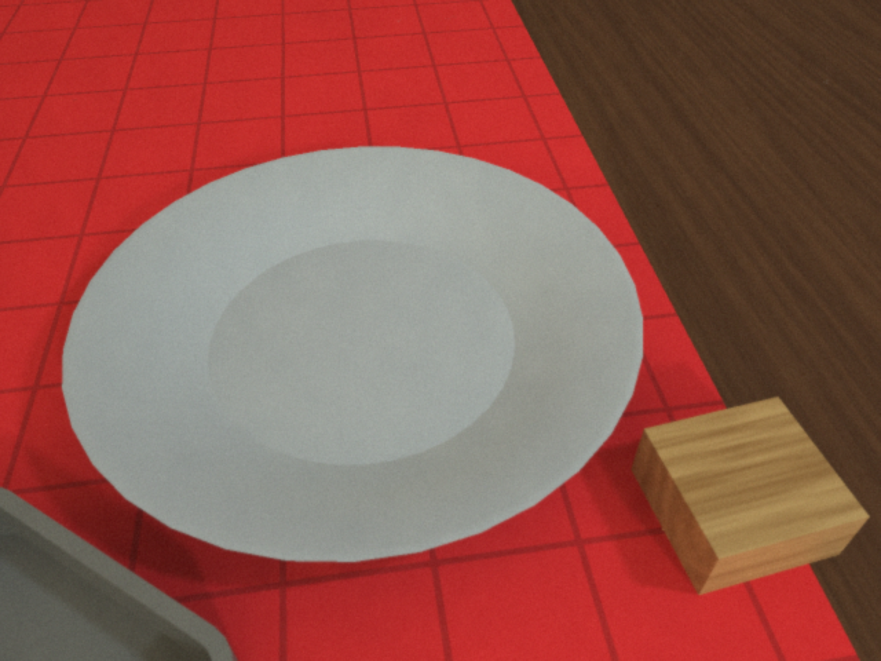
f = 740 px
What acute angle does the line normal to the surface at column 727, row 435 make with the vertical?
0°
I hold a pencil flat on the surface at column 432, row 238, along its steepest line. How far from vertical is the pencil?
68°
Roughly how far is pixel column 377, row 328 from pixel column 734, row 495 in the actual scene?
14 centimeters
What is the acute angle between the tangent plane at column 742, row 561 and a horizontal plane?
90°
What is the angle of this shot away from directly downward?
44°
